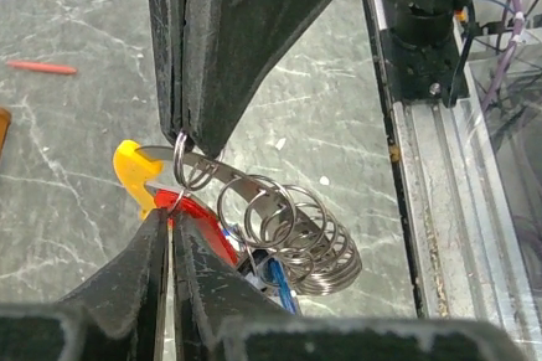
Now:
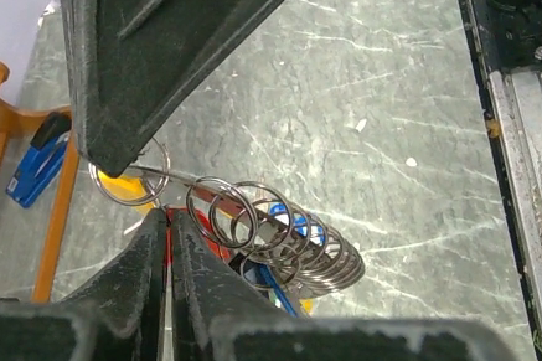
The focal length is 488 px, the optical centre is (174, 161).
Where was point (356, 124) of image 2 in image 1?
[276, 142]
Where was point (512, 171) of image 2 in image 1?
[409, 193]
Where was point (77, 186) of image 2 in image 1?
out of view
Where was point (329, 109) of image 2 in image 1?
[251, 127]
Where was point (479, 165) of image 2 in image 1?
[382, 186]
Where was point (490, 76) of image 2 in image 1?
[393, 106]
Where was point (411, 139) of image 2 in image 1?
[324, 159]
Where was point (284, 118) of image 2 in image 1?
hidden
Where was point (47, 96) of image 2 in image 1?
out of view
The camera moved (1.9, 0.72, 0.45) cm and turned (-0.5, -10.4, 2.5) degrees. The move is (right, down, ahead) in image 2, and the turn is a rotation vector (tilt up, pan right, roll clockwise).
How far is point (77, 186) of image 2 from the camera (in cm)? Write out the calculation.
In image 1: out of view, so can't triangulate
Depth ≈ 72.0 cm
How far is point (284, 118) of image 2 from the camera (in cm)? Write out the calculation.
In image 1: hidden, so can't triangulate
Depth ≈ 60.3 cm
